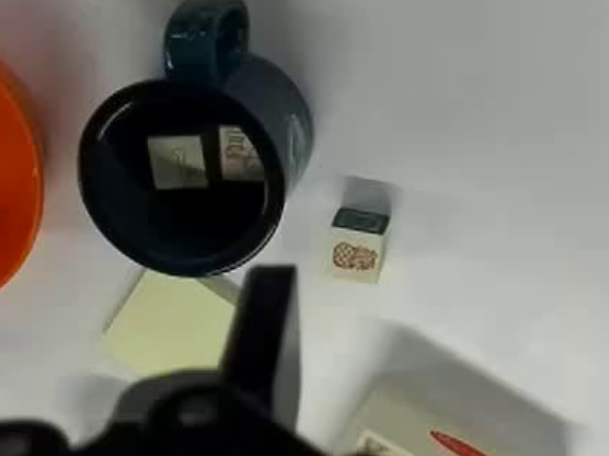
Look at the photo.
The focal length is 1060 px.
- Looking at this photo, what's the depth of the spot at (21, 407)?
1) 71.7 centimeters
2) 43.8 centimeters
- 1)
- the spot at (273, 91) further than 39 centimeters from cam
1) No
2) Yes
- 2)
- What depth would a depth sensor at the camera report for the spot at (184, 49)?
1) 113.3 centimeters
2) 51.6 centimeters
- 2)
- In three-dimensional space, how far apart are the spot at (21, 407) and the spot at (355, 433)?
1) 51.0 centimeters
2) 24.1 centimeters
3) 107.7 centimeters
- 2)
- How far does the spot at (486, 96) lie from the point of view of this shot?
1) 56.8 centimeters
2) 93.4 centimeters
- 1)
